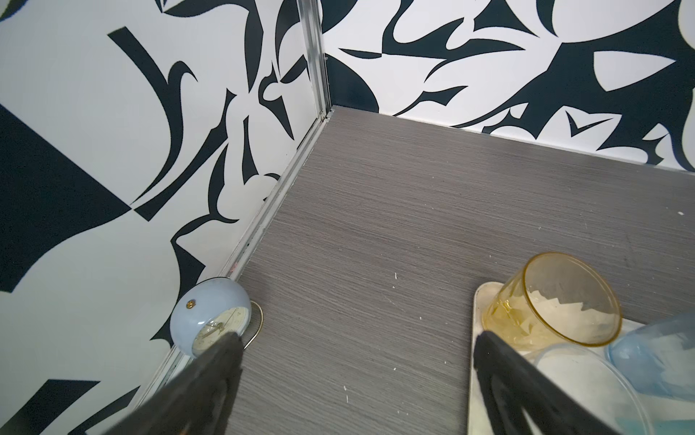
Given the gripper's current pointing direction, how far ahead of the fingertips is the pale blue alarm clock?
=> 13.9 cm
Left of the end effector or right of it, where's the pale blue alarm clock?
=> Left
